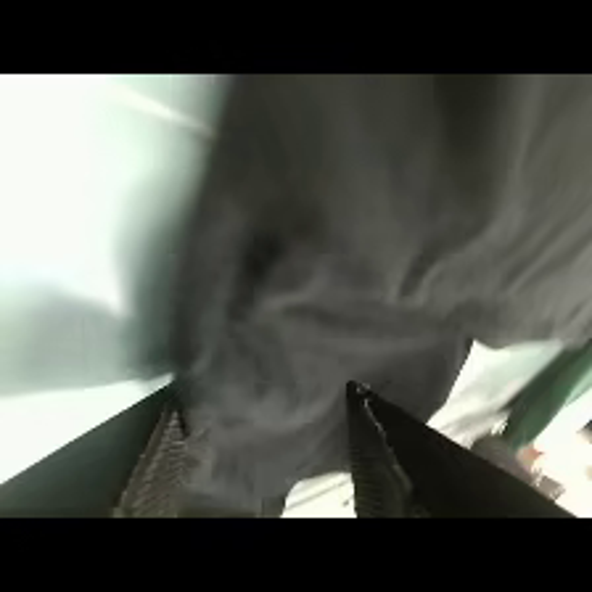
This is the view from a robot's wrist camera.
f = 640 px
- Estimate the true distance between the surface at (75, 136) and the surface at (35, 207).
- approx 15 millimeters
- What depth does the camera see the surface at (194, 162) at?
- 120 millimeters from the camera.
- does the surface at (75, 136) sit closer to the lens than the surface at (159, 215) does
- Yes
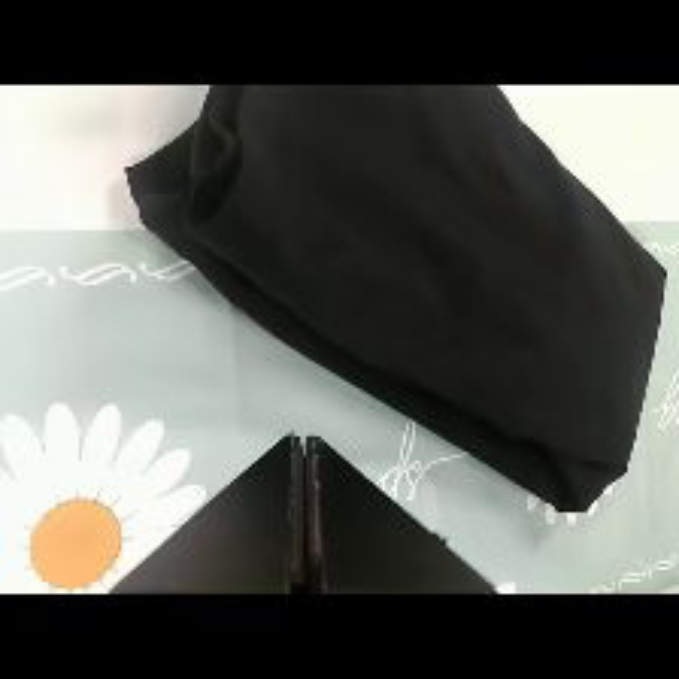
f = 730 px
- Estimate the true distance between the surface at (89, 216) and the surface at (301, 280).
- approx 105 millimeters
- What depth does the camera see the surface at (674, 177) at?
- 529 millimeters from the camera.
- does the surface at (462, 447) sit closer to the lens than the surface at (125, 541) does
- No
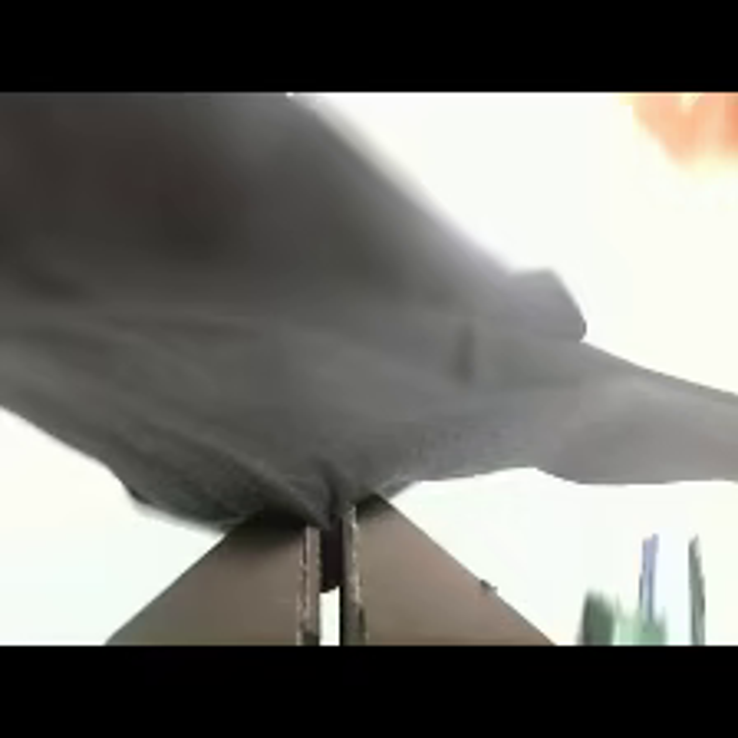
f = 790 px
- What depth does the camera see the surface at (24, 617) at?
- 373 millimeters from the camera.
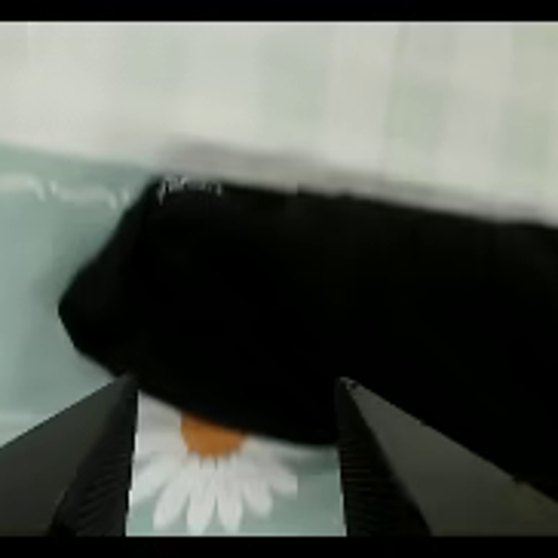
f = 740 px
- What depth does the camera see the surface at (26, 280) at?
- 347 millimeters from the camera.
